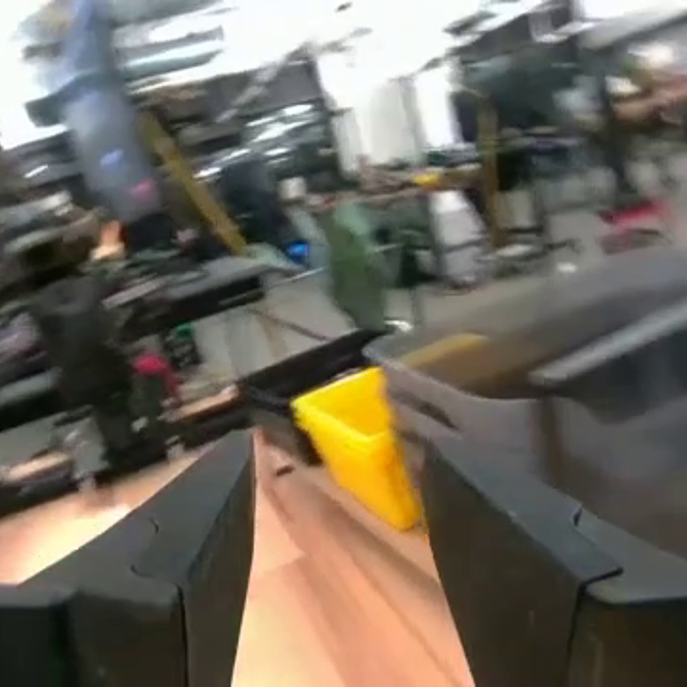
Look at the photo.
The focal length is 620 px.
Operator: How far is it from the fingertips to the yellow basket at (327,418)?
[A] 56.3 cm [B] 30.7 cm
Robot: B
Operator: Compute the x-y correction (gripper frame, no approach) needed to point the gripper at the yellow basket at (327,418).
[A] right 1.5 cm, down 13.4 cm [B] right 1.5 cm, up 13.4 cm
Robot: A
